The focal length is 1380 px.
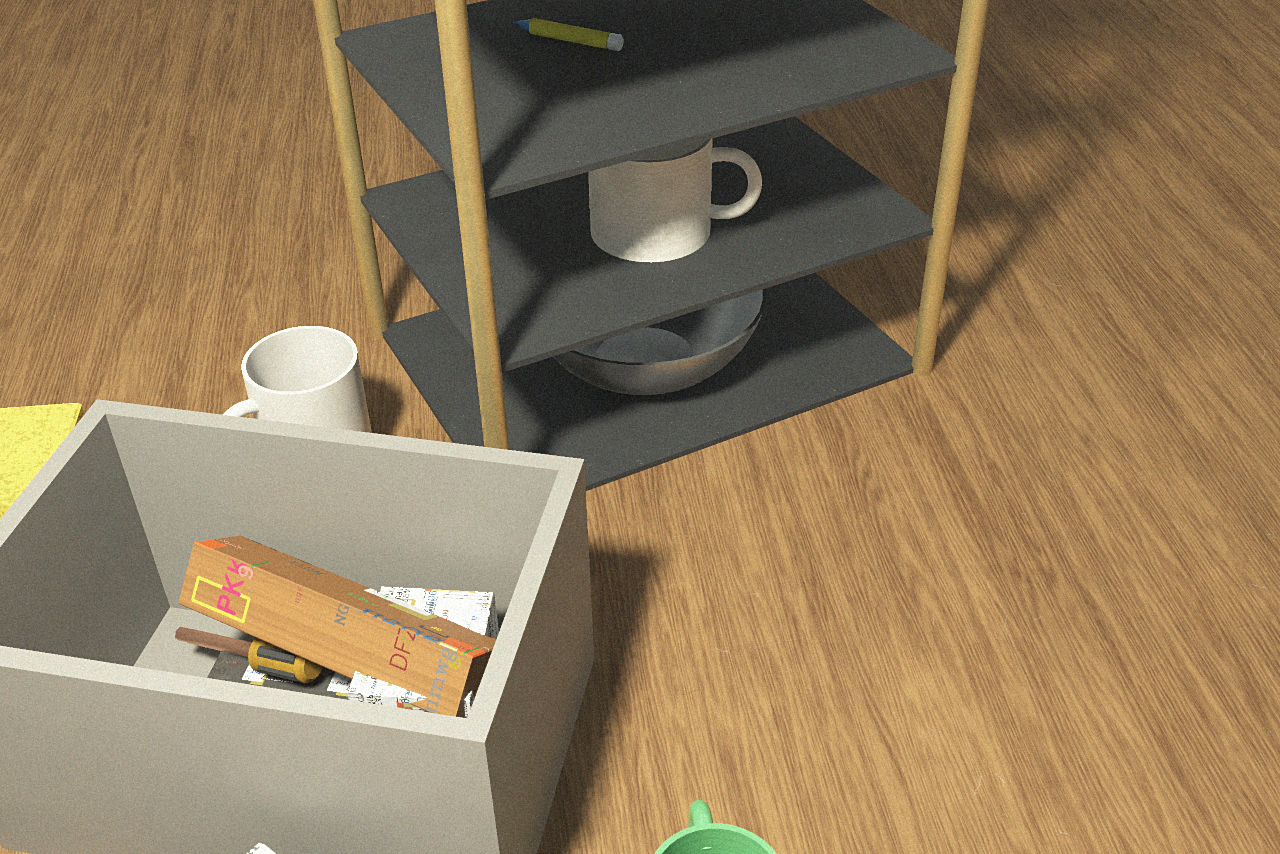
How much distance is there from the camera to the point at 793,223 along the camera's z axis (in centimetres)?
103.5

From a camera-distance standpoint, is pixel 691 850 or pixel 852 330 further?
pixel 852 330

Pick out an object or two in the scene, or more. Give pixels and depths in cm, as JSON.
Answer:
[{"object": "mug", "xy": [663, 202], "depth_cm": 96.6}, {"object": "box", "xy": [336, 621], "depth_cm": 77.5}]

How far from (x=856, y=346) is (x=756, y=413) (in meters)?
0.123

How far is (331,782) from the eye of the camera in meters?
0.673

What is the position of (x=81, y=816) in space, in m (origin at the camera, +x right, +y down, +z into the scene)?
(-0.301, 0.210, 0.742)

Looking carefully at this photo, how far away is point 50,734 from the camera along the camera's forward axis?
0.696 m

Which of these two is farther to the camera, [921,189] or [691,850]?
[921,189]

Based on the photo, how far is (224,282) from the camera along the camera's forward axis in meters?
1.228

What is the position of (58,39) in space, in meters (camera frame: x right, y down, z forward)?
(-0.690, -0.460, 1.632)

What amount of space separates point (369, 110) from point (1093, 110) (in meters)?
0.773

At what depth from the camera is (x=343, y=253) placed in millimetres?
1262

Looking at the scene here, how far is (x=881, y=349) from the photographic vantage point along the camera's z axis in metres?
1.130

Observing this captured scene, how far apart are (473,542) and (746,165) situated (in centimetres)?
34.6

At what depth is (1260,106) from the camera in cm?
146.3

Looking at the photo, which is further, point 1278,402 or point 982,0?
point 1278,402

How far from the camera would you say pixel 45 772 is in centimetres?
72.1

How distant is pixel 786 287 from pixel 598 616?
16.13 inches
